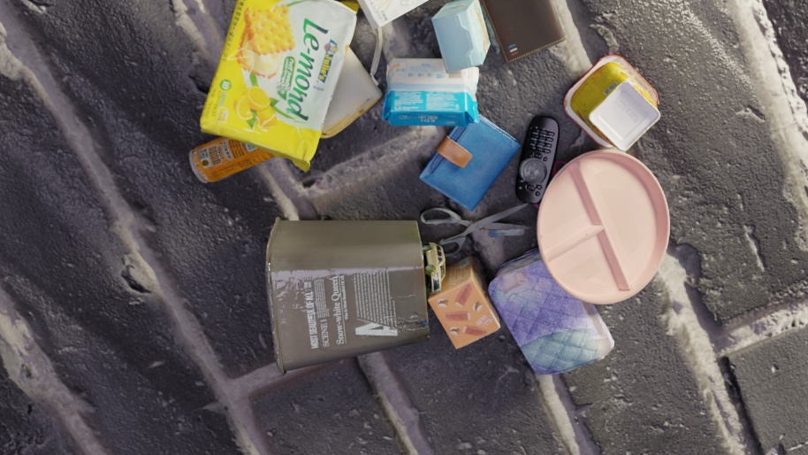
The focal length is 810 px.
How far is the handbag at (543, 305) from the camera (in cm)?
126.1
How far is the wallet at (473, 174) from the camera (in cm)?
122.4
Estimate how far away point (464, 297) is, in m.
1.214
